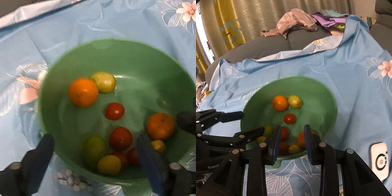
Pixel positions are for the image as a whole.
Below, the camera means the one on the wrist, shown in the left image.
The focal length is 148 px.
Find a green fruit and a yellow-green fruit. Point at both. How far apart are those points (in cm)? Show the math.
Green fruit: pixel (95, 148), depth ≈ 17.6 cm
Yellow-green fruit: pixel (104, 82), depth ≈ 23.5 cm
Gap in the image plane ≈ 8.9 cm
Depth gap = 23.5 - 17.6 = 5.9 cm
Total distance = √(gap in the image plane² + depth gap²) = √(8.9² + 5.9²) = 10.7 cm
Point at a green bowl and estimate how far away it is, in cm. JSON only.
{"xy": [145, 47], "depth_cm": 21.6}
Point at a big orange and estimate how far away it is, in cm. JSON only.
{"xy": [83, 92], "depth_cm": 21.4}
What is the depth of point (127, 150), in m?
0.19
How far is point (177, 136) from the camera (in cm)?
17.8
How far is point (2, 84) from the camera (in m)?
0.27
